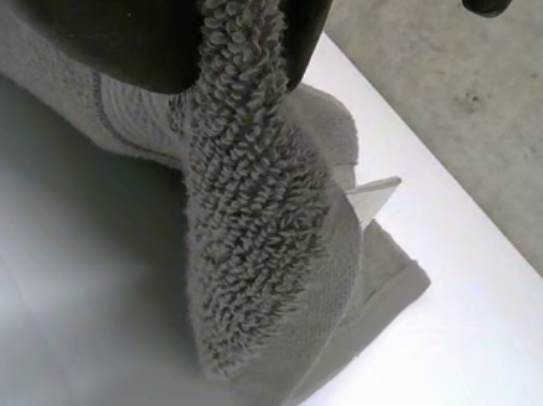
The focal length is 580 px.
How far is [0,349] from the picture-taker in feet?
0.651

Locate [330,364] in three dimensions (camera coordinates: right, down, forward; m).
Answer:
(0.030, 0.081, 0.303)

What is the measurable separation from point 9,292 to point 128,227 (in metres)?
0.070

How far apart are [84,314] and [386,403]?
16.6 centimetres

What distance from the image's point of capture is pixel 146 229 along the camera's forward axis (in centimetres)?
28.0

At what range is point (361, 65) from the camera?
2.339ft

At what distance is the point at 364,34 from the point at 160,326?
1.806ft

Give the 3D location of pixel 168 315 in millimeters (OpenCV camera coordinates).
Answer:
(-45, 48, 254)

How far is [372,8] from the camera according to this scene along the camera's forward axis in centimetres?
69.5

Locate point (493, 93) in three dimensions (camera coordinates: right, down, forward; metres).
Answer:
(0.245, -0.122, 0.632)

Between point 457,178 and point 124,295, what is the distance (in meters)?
0.509

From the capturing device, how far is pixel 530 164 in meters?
0.624

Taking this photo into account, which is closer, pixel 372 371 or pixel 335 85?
pixel 372 371

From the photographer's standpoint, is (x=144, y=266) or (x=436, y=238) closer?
(x=144, y=266)

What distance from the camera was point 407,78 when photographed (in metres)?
0.683

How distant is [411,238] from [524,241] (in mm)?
229

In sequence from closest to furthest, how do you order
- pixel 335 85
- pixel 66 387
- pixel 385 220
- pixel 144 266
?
pixel 66 387, pixel 144 266, pixel 385 220, pixel 335 85

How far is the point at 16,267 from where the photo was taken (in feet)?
0.728

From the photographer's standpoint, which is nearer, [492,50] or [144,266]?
[144,266]

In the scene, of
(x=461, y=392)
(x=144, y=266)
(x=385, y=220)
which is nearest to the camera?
(x=144, y=266)

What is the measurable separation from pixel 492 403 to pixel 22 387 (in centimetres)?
29.5

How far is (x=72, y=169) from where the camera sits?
10.76 inches

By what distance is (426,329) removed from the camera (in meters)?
0.387
